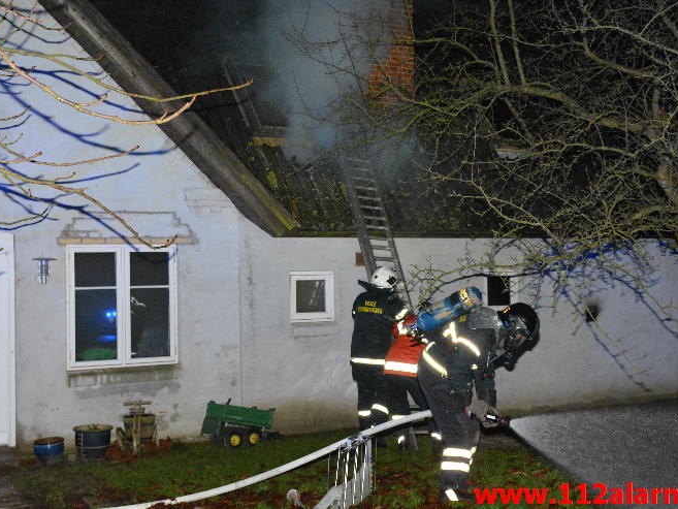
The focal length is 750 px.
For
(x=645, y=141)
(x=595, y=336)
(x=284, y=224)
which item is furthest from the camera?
(x=595, y=336)

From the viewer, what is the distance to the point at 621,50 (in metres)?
10.9

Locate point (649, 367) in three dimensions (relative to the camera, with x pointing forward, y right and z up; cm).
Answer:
(1297, 545, -197)

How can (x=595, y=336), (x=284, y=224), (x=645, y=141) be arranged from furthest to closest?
(x=595, y=336)
(x=284, y=224)
(x=645, y=141)

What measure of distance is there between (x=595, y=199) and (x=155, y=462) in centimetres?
569

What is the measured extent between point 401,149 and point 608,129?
120 inches

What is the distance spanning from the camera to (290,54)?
1209cm

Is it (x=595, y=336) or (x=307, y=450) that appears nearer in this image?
(x=307, y=450)

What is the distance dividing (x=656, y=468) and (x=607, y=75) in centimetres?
528

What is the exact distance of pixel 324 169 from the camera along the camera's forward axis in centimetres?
1101

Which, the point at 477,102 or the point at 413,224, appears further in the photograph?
the point at 413,224

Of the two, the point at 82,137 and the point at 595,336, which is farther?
the point at 595,336

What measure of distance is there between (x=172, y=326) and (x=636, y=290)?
7.56 m

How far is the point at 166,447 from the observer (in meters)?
9.31

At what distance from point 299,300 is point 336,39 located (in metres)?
4.13

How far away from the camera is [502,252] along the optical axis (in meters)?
11.8

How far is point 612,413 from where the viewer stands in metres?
11.9

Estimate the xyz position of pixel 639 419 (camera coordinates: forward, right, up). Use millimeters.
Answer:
(11342, 4606, -2532)

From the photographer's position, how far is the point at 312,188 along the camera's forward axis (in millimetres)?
10541

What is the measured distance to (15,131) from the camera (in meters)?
9.01

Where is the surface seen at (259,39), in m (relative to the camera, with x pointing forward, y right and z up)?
(12.43, -1.32, 3.57)

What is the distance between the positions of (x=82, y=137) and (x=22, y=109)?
29.3 inches

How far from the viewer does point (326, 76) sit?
1180 centimetres
